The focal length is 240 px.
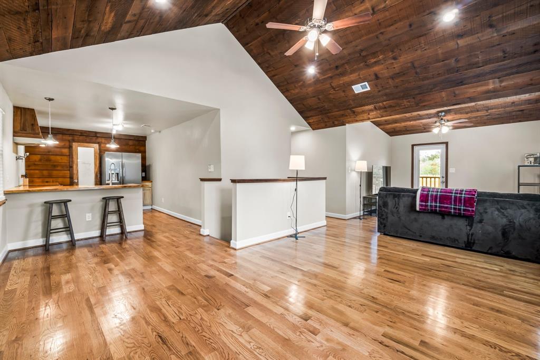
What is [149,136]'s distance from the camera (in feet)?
25.8

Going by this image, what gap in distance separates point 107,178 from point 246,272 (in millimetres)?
6302

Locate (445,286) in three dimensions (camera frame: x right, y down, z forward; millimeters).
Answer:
(1839, 1120, 2525)

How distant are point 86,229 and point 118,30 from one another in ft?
11.2

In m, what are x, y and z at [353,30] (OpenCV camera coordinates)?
(1.30, -2.34, 3.76)

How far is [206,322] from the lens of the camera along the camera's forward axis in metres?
1.90

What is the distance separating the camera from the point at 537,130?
6020mm

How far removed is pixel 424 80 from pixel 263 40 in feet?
9.64

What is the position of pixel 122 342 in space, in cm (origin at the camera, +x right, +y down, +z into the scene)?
(-103, 113, 168)

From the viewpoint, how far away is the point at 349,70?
14.6 feet

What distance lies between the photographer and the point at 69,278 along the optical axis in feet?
8.84

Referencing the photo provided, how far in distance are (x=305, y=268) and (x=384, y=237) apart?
217 cm

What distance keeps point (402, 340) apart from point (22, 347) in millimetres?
2620

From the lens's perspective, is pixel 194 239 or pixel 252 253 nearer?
pixel 252 253

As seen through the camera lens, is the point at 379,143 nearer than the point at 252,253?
No

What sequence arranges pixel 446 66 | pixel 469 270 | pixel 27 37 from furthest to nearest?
1. pixel 446 66
2. pixel 469 270
3. pixel 27 37

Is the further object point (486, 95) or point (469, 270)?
point (486, 95)

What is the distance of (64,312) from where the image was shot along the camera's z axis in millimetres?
2043

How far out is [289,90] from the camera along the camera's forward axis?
5.54m

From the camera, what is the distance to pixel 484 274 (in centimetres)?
284

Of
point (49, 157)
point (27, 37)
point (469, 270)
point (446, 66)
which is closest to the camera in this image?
point (27, 37)

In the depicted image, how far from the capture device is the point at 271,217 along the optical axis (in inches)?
167

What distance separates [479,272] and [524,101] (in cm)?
485
